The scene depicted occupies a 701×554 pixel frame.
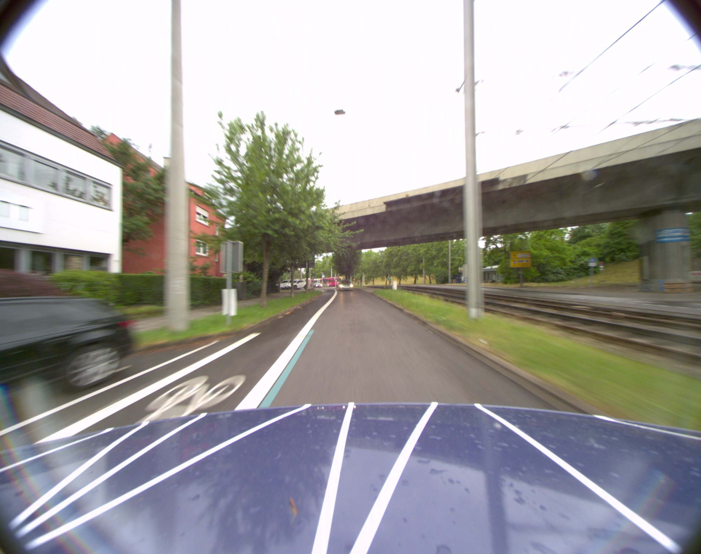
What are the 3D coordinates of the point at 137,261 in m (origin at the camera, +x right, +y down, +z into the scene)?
(-16.34, -1.40, 18.78)

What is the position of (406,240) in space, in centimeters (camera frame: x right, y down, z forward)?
(667, -470, 2991)

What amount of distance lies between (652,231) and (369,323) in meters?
25.5

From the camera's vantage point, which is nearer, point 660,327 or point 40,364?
point 40,364

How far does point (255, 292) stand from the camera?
67.4ft

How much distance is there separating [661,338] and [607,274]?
1907 inches

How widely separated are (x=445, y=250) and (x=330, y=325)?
54860 mm

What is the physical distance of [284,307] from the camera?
12.8 metres

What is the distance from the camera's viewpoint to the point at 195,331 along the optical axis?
711 centimetres

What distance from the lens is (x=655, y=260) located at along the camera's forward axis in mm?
19102

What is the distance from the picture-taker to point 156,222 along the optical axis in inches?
745

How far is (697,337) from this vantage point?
20.1 feet

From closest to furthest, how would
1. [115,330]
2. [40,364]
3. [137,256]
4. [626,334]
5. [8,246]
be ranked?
[40,364] < [115,330] < [626,334] < [8,246] < [137,256]

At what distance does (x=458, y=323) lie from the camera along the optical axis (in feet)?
25.9

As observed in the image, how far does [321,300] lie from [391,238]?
14.7m

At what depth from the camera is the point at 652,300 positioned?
55.3 ft

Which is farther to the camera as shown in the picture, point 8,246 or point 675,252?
point 675,252

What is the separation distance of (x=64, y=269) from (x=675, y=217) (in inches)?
1527

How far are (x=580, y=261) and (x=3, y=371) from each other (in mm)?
61064

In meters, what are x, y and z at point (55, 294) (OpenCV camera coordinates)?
(-9.35, 0.45, 7.77)

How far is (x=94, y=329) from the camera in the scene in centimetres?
397

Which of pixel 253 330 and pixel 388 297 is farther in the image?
pixel 388 297

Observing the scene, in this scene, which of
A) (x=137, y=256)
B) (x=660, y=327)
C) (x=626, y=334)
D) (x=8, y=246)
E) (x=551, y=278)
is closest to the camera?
(x=626, y=334)
